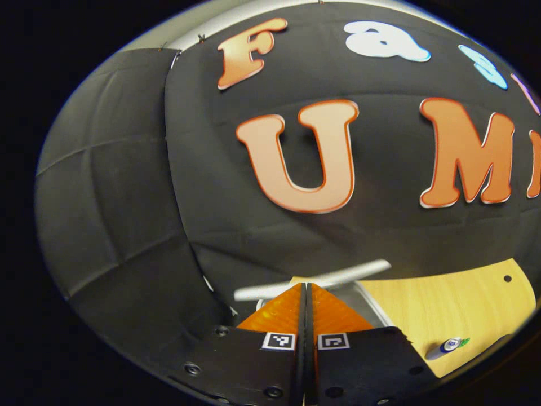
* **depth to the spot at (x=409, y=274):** 51 centimeters
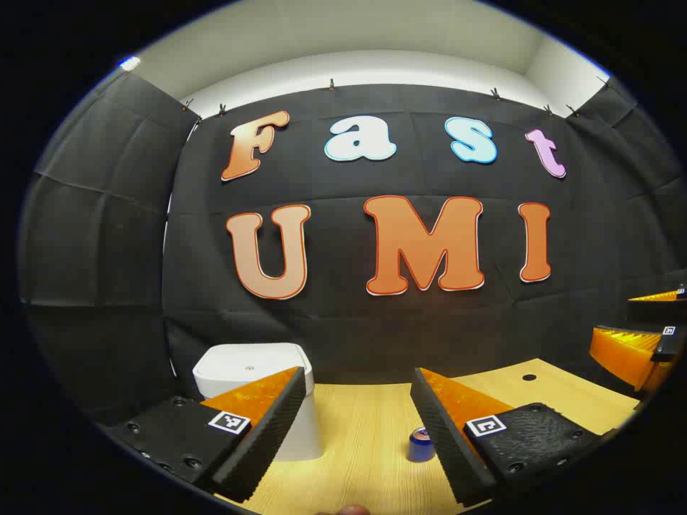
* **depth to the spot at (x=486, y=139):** 67 centimeters
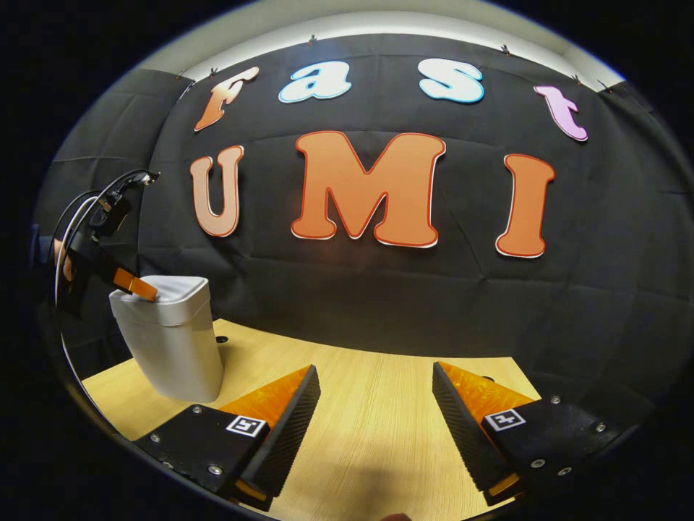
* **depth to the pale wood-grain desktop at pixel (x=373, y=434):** 31 centimeters
